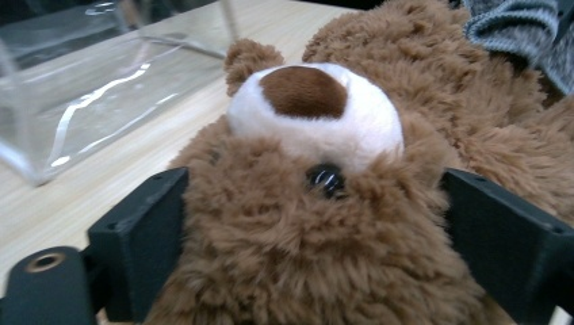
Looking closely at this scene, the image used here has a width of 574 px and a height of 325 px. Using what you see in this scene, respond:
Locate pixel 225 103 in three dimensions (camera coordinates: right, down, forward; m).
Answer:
(-0.063, -0.061, 0.302)

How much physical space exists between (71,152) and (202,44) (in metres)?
0.23

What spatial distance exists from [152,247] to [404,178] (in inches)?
2.57

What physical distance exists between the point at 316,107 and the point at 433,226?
0.149 ft

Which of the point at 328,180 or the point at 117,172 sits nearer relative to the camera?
the point at 328,180

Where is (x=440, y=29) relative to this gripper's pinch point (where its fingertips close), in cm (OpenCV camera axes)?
(5.9, -6.7, 1.6)

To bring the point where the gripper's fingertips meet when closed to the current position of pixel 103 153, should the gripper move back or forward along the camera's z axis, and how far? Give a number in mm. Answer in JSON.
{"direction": "forward", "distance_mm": 139}

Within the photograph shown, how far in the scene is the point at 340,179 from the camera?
81mm

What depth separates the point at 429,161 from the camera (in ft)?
0.27

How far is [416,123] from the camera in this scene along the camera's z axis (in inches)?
3.58

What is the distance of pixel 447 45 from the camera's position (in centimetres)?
12.2

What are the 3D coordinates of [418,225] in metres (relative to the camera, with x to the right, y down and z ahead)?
(0.034, 0.016, 0.075)

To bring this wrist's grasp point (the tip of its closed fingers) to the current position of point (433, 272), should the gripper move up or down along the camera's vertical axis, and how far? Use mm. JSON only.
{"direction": "down", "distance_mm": 20}

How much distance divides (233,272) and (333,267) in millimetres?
25

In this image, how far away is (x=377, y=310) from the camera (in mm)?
71

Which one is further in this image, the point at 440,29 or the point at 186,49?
the point at 186,49

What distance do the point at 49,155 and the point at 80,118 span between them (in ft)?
0.18

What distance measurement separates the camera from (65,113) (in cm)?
30.0

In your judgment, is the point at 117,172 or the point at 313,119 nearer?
the point at 313,119

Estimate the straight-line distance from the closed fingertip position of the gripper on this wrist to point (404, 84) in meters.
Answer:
0.05

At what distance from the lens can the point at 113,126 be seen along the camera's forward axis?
0.28m

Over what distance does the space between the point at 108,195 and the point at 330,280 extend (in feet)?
0.67

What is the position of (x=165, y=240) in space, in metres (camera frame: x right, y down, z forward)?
(-0.030, 0.019, 0.072)

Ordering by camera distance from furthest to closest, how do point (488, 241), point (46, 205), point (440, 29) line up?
1. point (46, 205)
2. point (440, 29)
3. point (488, 241)

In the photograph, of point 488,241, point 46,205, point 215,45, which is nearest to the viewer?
point 488,241

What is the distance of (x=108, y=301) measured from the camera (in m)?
0.06

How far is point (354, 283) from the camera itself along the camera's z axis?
2.77 inches
